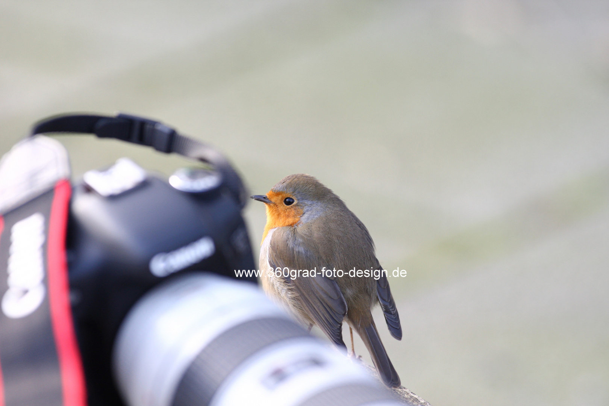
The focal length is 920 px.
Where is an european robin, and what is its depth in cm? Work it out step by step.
Position in the image: (317, 250)
Edge pixels: (275, 184), (397, 385)
Size in pixels = √((397 - 275)² + (385 - 184)²) = 235 px
Physical size ≈ 12.8 cm
Depth = focal length × physical size / size in pixels = 920 × 12.8 / 235 = 50.1 cm
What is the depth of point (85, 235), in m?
0.499
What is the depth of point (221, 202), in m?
0.527
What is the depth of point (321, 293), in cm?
50.4
